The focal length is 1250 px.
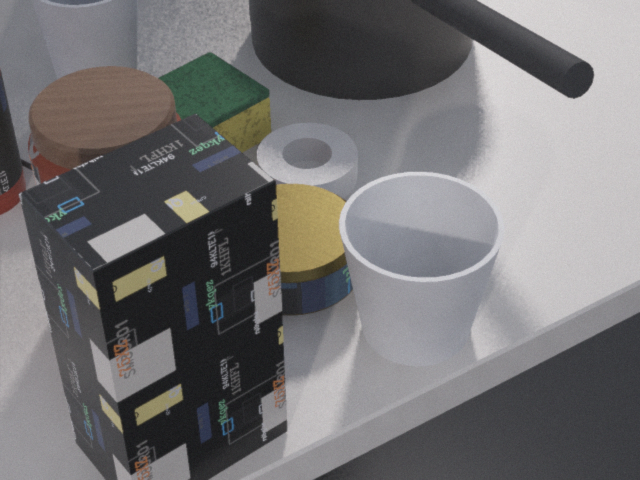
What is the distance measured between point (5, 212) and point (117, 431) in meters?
0.261

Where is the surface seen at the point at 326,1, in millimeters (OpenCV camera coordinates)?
(4, -157, 826)

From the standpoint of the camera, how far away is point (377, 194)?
692 millimetres

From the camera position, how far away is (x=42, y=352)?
70.5cm

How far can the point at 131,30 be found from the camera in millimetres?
829

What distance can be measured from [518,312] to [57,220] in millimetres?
303

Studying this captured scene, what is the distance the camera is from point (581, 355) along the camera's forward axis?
1.884 m

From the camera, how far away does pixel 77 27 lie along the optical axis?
2.633 ft

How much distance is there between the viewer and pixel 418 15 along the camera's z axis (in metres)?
0.837

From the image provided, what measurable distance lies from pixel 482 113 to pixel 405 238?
184 mm

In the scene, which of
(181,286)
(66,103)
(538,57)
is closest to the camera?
(181,286)

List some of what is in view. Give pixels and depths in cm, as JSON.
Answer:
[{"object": "box", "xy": [164, 303], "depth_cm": 54.2}]

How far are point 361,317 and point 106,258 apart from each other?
218 millimetres

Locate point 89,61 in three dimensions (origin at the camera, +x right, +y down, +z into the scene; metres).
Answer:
(-0.152, -0.117, 0.824)

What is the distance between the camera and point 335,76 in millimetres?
866

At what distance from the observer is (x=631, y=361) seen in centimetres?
187.4

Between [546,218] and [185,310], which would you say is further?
[546,218]

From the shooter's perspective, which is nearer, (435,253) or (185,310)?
(185,310)
